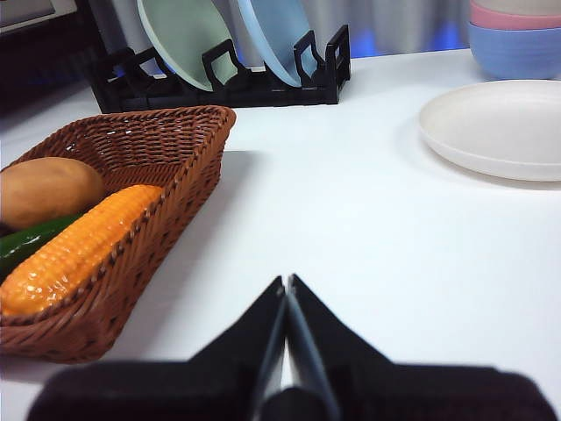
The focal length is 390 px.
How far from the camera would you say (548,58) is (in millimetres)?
477

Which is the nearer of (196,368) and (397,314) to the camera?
(196,368)

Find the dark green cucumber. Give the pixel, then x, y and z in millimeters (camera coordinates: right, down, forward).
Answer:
(31, 240), at (-192, 24, 298)

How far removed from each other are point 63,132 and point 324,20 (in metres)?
0.529

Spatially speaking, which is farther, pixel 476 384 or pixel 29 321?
pixel 29 321

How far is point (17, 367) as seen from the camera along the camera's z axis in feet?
0.827

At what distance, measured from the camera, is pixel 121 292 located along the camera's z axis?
0.832ft

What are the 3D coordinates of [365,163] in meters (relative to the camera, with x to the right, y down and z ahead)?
(0.082, -0.048, 0.415)

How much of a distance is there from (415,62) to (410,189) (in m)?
0.413

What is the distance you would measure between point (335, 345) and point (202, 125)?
374 millimetres

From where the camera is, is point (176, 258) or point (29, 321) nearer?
point (29, 321)

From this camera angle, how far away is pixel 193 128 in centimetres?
43.0

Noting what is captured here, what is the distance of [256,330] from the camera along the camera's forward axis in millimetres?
91

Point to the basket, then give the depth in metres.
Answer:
(131, 141), 0.450 metres

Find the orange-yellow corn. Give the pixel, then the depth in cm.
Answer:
(74, 248), 25.2 cm

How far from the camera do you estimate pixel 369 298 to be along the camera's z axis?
26.0 cm

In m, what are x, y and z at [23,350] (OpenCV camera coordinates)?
(-0.137, 0.073, 0.205)

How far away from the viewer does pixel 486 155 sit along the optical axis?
0.382m

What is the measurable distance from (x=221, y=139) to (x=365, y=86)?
1.099ft

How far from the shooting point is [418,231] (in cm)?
30.9
